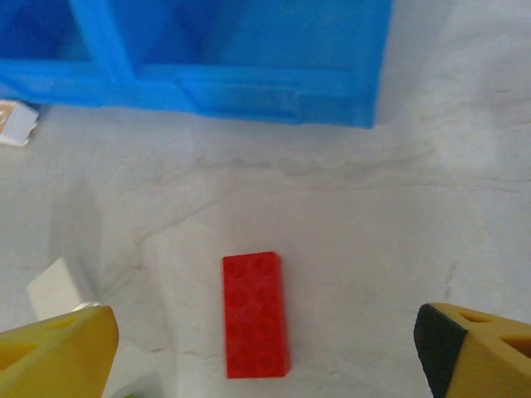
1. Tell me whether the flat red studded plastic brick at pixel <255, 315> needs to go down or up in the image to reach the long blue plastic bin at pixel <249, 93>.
up
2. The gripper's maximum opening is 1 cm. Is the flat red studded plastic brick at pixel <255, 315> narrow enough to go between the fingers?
no
